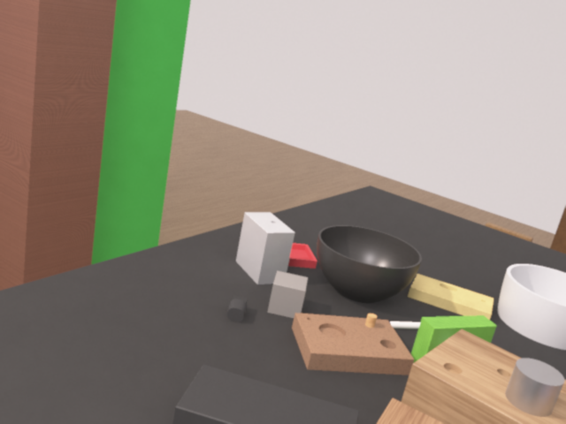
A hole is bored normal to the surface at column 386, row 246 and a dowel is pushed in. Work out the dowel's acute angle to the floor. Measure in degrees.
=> Approx. 10°
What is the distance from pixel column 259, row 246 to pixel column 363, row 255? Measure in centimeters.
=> Approx. 16.2 cm
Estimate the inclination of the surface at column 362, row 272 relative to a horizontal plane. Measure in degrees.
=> Approx. 84°
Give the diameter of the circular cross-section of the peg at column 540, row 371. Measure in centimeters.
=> Approx. 3.7 cm
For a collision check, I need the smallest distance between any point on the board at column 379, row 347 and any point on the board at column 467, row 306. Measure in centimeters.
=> Approx. 12.3 cm
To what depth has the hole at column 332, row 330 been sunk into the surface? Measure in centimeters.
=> Approx. 0.5 cm
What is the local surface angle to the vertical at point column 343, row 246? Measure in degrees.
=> Approx. 22°
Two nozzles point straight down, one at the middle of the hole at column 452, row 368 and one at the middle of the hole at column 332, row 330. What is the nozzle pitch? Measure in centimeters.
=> Approx. 14.1 cm
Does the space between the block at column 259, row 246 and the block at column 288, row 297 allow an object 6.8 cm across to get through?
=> No
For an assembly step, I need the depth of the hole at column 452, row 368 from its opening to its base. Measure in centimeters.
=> Approx. 0.6 cm
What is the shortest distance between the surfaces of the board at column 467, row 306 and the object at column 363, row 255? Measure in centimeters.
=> Approx. 1.9 cm
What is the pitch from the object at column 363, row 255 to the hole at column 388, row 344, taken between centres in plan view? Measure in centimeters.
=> Approx. 15.4 cm
